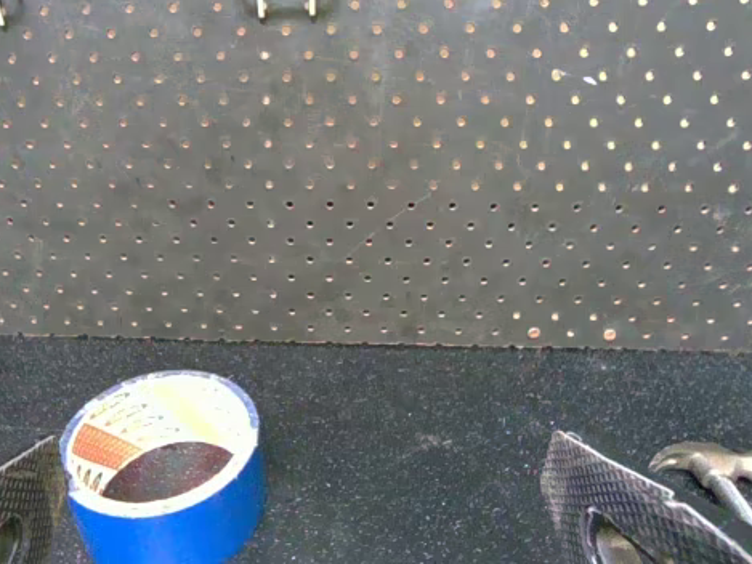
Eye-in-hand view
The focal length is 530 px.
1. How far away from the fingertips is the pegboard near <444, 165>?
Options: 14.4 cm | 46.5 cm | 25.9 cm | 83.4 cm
25.9 cm
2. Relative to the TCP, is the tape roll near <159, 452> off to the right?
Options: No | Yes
No
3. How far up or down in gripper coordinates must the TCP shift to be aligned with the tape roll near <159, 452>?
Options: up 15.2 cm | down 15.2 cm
down 15.2 cm
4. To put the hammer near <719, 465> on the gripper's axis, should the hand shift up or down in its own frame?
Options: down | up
down
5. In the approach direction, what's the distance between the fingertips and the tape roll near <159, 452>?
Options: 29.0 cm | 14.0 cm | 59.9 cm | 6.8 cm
14.0 cm
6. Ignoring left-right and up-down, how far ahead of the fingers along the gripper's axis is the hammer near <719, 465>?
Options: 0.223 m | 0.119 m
0.119 m
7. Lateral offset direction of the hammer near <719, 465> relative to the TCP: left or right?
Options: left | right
right
